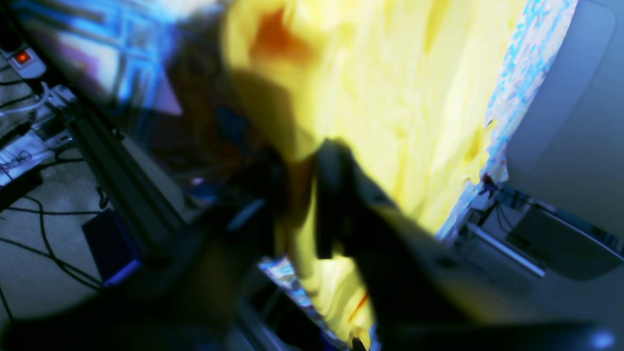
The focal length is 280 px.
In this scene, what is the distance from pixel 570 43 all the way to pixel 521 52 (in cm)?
38.9

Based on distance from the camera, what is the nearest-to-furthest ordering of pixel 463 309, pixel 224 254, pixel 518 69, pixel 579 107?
pixel 463 309
pixel 224 254
pixel 518 69
pixel 579 107

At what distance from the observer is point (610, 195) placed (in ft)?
2.566

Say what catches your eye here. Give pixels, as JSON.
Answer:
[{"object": "red-lit switch", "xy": [21, 57]}]

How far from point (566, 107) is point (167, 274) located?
97.0 centimetres

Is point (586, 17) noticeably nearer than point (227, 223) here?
No

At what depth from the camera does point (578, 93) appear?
2.239ft

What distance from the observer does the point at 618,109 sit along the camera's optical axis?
2.128ft

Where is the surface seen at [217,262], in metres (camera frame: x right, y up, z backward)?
(-0.024, -0.022, -0.071)

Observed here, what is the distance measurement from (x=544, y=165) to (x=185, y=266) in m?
1.081

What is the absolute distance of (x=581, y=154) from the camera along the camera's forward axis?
30.11 inches

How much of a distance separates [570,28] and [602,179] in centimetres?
43.6

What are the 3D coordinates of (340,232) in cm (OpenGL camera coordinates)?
(1.0, -2.0, -10.0)

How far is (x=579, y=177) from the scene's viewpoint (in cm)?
80.7

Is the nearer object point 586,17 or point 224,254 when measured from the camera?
point 224,254

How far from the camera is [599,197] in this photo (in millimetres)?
808

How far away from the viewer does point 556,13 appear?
1.506ft

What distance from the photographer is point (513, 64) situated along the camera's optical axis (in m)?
0.399
